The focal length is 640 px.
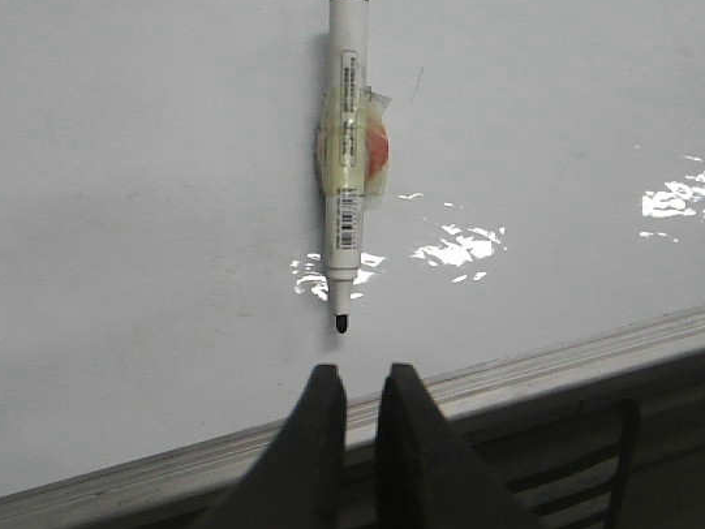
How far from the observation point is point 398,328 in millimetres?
274

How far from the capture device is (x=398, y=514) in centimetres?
9.4

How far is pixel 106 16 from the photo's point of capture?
250 millimetres

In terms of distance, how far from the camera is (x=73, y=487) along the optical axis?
0.829 ft

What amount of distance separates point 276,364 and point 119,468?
70 millimetres

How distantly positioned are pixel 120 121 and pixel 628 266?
226 mm

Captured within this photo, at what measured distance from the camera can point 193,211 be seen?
0.850 ft

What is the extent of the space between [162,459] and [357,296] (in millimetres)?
99

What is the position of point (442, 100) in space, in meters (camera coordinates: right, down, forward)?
(0.039, -0.070, 0.272)

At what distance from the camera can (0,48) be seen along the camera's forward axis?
24.6cm

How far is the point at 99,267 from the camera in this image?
0.255 meters

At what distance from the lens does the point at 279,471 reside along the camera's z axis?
0.081 meters

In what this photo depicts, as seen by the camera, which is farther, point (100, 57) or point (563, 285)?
point (563, 285)

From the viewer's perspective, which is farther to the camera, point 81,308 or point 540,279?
point 540,279

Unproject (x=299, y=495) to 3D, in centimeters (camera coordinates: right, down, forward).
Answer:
(-0.6, 2.7, 7.8)

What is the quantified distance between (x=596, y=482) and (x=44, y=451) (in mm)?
335

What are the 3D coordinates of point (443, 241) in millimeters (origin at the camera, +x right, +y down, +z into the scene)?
(39, -10, 275)

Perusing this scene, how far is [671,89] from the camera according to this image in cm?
29.0

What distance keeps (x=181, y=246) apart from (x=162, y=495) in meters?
0.095

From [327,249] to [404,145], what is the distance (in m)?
0.059

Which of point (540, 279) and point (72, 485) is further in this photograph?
point (540, 279)
